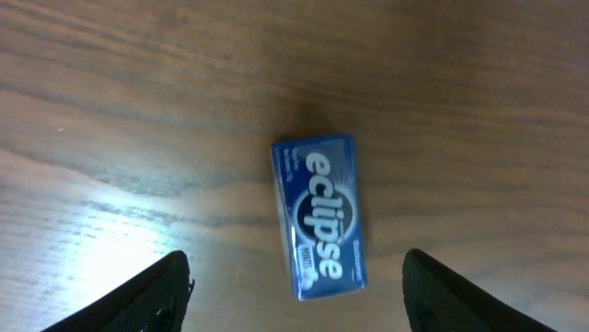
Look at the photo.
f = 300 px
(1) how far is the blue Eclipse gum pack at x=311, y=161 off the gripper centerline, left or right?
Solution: Right: 0.3 in.
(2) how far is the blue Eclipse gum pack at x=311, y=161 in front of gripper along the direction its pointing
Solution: Roughly 2.1 in.
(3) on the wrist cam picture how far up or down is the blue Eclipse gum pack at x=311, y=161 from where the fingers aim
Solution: Up: 0.6 in.
